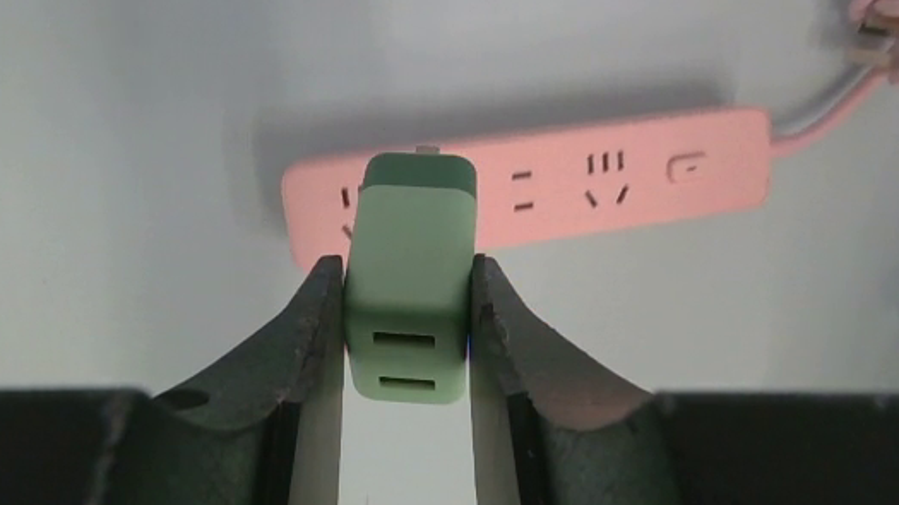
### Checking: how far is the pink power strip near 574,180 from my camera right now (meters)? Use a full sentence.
The camera sees the pink power strip near 574,180 at a depth of 0.267 meters.

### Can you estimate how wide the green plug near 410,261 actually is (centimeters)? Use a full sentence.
The estimated width of the green plug near 410,261 is 2.3 centimeters.

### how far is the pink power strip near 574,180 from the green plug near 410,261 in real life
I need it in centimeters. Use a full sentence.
distance from the green plug near 410,261 to the pink power strip near 574,180 is roughly 15.3 centimeters

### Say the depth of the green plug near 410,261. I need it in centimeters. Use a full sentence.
From the lens, the green plug near 410,261 is about 12.9 centimeters away.

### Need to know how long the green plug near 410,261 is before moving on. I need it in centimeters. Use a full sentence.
Measured end to end, the green plug near 410,261 is approximately 5.2 centimeters.

